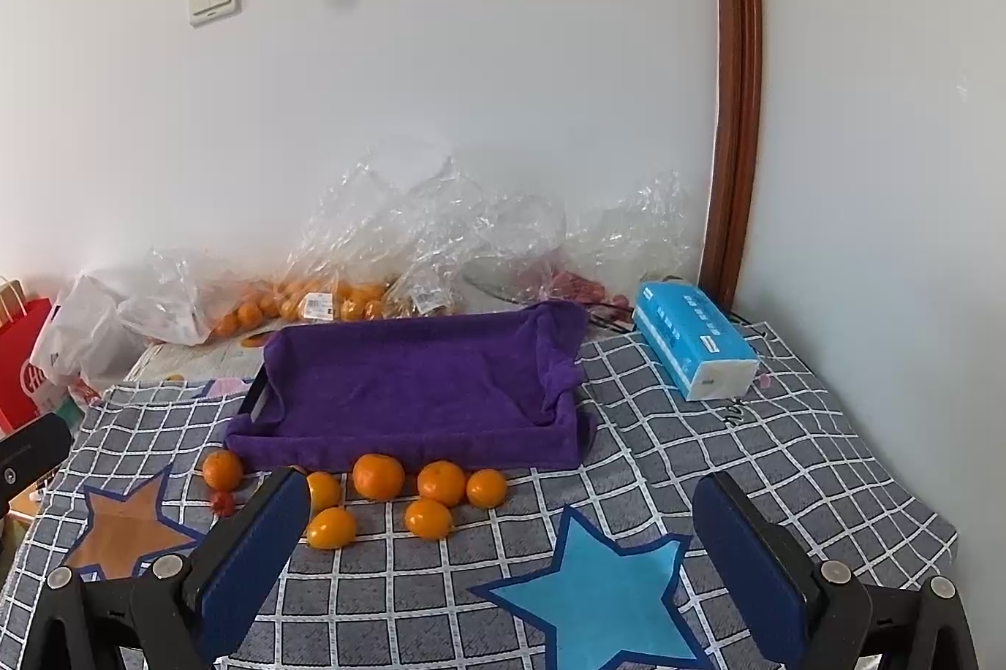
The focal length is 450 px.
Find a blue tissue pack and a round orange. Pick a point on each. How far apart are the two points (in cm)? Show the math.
Blue tissue pack: pixel (710, 362), depth ~ 41.4 cm
Round orange: pixel (442, 480), depth ~ 34.7 cm
Offset across the image ~ 27.1 cm
Depth offset = 41.4 - 34.7 = 6.7 cm
Distance = sqrt(offset across the image**2 + depth offset**2) = sqrt(27.1**2 + 6.7**2) = 27.9 cm
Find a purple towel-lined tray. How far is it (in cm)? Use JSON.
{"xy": [479, 391], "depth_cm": 47.0}
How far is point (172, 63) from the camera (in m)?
0.454
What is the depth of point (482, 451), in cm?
37.7
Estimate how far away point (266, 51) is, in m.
0.484
